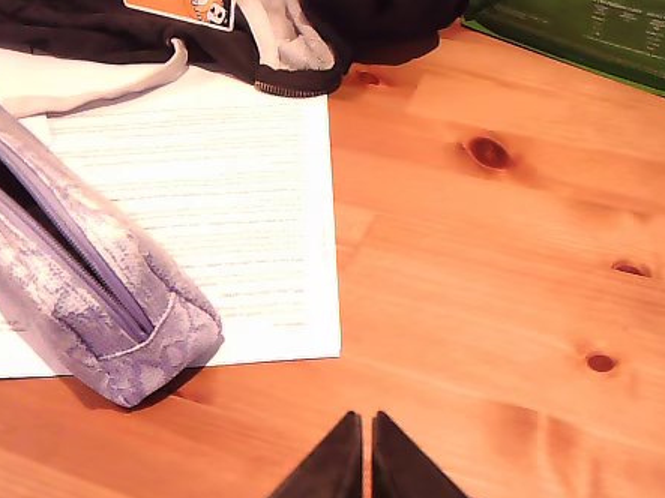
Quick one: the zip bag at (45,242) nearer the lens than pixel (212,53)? Yes.
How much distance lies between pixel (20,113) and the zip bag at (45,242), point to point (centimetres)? 18.9cm.
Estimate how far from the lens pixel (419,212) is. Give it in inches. 14.0in.
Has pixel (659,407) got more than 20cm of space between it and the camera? Yes.
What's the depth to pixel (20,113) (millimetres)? 427mm.
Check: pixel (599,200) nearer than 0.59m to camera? Yes.
